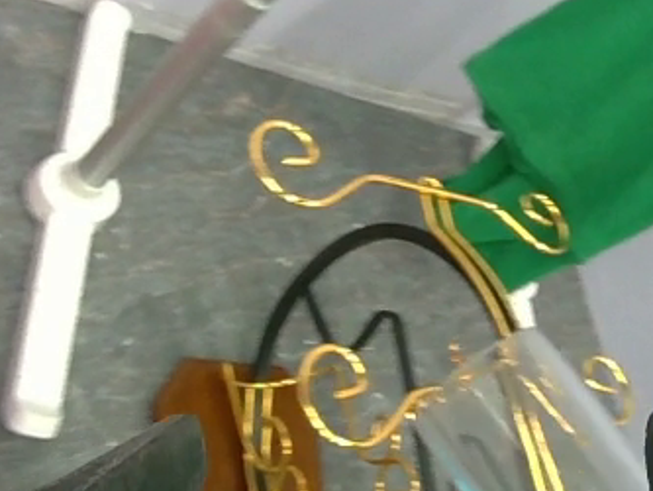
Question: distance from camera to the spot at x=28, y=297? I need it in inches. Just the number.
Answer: 21.3

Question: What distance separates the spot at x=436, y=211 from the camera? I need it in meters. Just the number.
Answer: 0.458

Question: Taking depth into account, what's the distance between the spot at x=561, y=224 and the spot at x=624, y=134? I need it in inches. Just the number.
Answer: 3.6

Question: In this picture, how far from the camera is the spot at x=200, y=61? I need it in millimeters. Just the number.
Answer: 462

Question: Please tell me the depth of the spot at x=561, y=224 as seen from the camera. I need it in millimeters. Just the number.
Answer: 618

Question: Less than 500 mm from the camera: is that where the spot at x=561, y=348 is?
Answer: no

